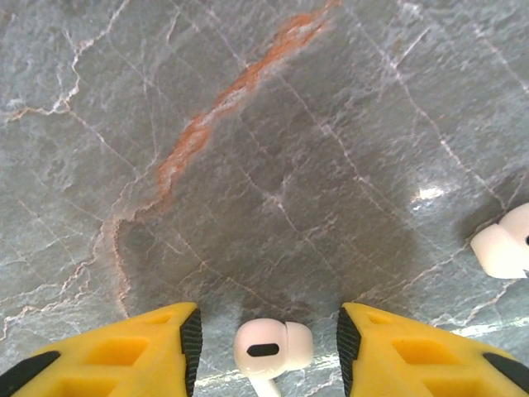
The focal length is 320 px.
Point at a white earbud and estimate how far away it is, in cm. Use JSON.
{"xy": [270, 347], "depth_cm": 8.4}
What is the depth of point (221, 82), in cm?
7.2
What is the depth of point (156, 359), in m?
0.062
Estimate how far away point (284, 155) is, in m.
0.077
